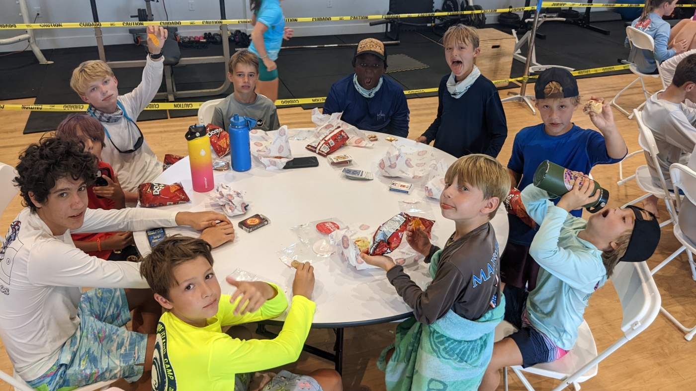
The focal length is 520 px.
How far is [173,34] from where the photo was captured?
21.9 ft

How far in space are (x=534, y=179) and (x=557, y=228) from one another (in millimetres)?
251

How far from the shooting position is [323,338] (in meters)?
2.71

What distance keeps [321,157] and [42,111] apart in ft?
12.2

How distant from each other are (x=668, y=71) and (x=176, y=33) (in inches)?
229

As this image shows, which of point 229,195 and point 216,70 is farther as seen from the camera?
point 216,70

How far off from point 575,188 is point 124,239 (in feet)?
6.20

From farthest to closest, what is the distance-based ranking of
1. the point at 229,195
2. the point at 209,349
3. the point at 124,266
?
the point at 229,195 → the point at 124,266 → the point at 209,349

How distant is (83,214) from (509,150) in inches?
142

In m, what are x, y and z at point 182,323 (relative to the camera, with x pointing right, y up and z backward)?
(-0.49, -0.38, -1.56)

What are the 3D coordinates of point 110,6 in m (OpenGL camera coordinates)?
(-3.14, 2.50, -6.93)

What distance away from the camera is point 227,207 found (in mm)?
2141

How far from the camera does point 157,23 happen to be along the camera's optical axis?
5.46m

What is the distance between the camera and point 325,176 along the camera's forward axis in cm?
251

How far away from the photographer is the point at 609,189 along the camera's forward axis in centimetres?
417

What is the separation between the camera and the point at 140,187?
7.43 ft

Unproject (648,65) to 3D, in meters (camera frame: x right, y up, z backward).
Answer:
(2.87, 1.24, -5.01)

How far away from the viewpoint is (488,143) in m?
3.09

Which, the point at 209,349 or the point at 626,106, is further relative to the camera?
the point at 626,106

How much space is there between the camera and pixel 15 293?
1.68m

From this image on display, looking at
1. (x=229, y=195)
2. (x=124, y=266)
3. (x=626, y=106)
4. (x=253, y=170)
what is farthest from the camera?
(x=626, y=106)

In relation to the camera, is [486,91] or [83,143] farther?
[486,91]

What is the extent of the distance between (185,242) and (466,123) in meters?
1.97
